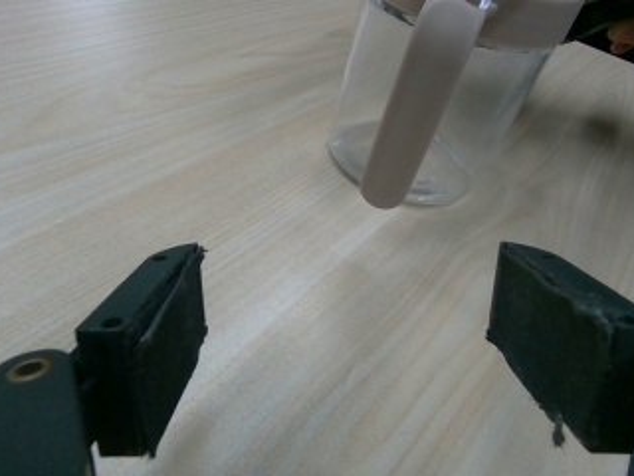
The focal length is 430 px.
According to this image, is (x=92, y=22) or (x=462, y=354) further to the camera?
(x=92, y=22)

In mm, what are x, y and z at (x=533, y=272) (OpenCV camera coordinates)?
(42, 7, 83)

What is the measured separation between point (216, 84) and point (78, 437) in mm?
221

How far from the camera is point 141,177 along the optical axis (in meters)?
0.17

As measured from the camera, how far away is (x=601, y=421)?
6.8cm

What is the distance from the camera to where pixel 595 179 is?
0.827ft

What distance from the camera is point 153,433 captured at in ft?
0.23

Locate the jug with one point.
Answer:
[436, 149]

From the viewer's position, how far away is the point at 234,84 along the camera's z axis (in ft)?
0.80

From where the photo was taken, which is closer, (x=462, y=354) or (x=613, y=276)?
(x=462, y=354)

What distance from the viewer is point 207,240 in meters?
0.16

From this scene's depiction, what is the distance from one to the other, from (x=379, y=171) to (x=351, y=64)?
2.51 inches

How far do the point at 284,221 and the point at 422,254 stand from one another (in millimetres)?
59

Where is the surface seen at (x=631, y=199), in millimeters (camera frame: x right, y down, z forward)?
(179, -22, 244)

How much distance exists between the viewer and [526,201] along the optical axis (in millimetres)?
220

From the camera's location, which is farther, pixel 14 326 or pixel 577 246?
pixel 577 246

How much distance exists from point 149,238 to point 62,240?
2.8 cm

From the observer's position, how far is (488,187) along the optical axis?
22.2cm
